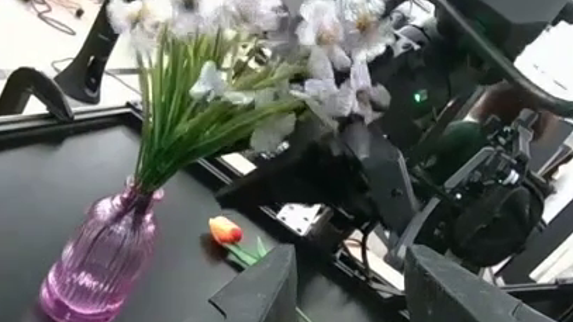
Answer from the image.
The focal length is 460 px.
Prompt: Give me the side offset to the pink vase seen at (100, 265), measured from the fingertips. Measure in centimetres.
Response: left 17.1 centimetres

Prompt: Along the gripper's forward direction, how far do the fingertips have left to the pink vase seen at (100, 265) (centimetres)?
Response: around 20.4 centimetres

